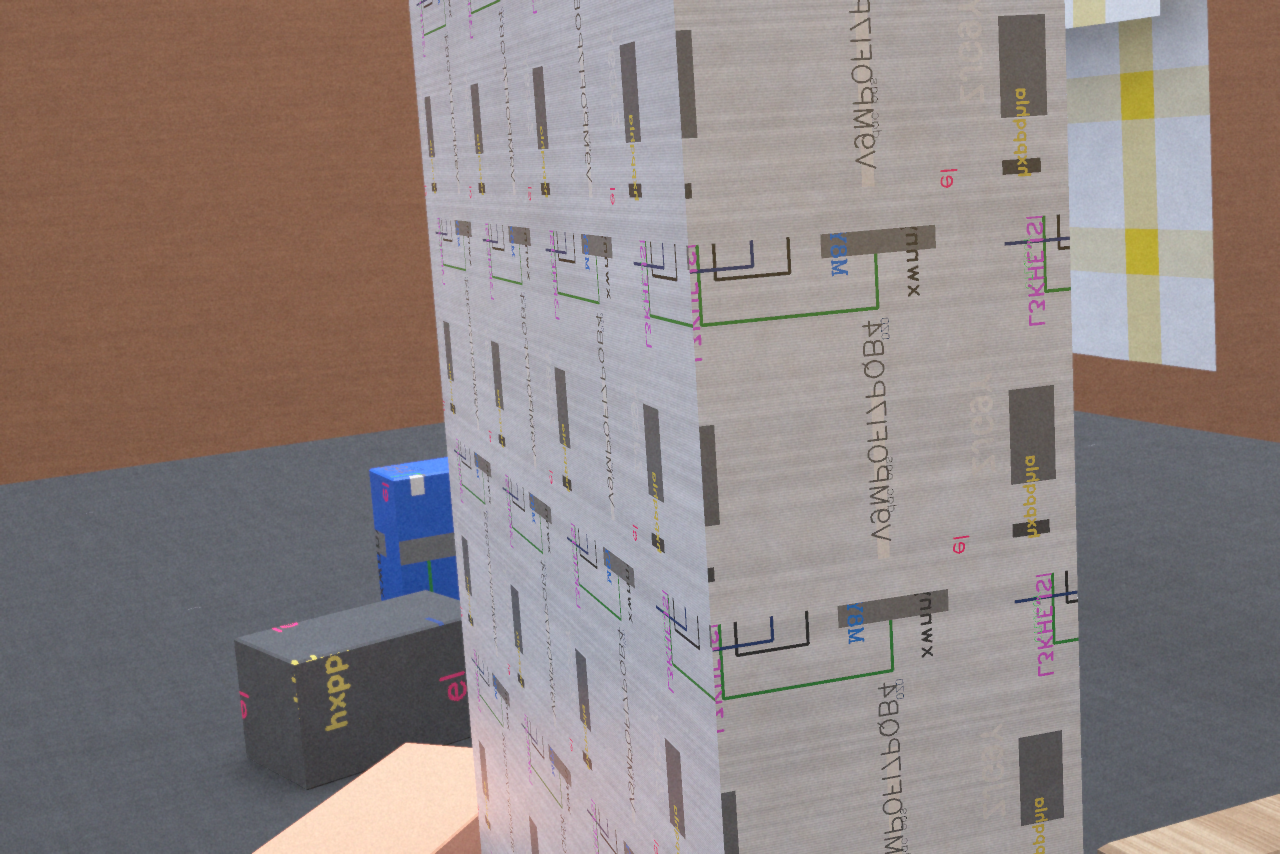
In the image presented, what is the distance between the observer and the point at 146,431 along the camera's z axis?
346.2 cm

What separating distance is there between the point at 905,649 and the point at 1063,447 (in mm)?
37

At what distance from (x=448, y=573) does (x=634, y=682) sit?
0.438 m

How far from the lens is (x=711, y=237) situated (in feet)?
0.722

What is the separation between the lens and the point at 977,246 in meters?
0.232

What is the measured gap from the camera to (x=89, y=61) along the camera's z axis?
131.22 inches

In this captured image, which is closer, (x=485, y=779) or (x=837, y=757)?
(x=837, y=757)

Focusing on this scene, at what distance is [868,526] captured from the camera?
0.233 m

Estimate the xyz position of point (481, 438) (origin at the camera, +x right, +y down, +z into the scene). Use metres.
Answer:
(-0.035, 0.003, 0.365)

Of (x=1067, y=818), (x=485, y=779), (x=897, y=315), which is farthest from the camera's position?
(x=485, y=779)

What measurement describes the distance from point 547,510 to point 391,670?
257 mm

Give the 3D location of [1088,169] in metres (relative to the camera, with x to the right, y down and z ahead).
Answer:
(0.144, -0.083, 0.536)

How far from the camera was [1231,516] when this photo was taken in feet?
2.682

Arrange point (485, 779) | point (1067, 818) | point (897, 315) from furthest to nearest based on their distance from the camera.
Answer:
point (485, 779), point (1067, 818), point (897, 315)

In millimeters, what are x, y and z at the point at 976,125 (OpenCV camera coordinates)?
(46, -41, 229)

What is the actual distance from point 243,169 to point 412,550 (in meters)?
2.874

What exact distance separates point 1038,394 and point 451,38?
165 mm

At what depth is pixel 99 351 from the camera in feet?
11.228

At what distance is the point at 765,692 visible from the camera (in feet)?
0.760

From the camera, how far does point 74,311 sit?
3.402 metres

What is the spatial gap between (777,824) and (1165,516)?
63.9cm

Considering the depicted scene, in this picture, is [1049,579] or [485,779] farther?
[485,779]
